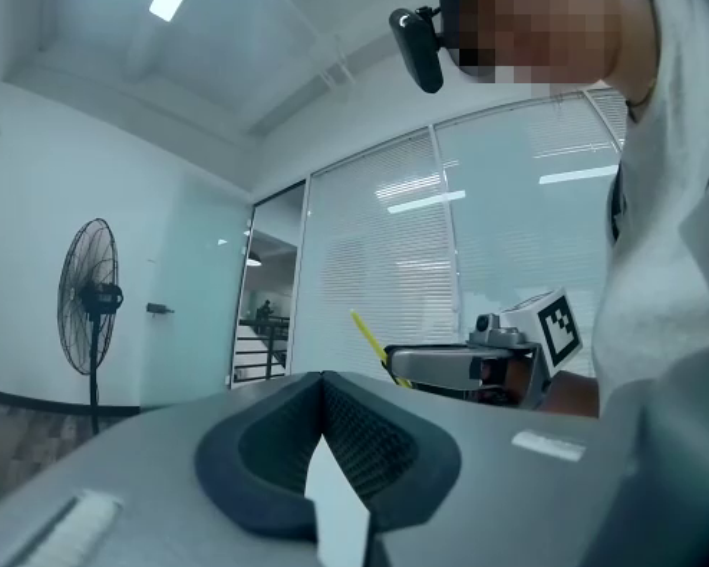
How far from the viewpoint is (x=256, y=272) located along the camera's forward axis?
2.090 meters

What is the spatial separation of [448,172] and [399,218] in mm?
413

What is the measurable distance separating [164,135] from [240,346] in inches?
93.27

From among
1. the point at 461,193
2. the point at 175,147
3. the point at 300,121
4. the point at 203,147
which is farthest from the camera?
the point at 300,121

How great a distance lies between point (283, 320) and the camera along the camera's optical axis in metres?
1.810

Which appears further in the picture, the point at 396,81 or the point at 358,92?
the point at 358,92

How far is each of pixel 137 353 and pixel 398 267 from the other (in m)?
2.115

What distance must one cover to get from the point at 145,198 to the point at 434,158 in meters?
2.326

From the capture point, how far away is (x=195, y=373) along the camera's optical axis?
1639 millimetres

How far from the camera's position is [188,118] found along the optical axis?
1.570 m

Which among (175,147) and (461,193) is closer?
(461,193)

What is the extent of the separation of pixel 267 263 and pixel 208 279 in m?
0.604

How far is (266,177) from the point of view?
2.190m

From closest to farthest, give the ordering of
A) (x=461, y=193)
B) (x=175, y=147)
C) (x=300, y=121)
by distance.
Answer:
1. (x=461, y=193)
2. (x=175, y=147)
3. (x=300, y=121)

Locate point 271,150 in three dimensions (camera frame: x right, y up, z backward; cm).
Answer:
(-99.9, 167.2, -227.7)

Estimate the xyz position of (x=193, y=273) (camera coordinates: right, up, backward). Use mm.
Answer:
(-1480, 73, -1667)

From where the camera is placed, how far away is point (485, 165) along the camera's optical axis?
1079mm

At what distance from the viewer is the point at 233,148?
2092 millimetres

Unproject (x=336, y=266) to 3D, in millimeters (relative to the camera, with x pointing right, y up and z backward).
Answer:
(-122, 119, -1484)

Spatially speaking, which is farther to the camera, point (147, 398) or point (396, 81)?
point (396, 81)

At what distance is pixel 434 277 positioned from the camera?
114.5cm

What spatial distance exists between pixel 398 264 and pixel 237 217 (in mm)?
1829

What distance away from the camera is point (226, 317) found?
194.7cm
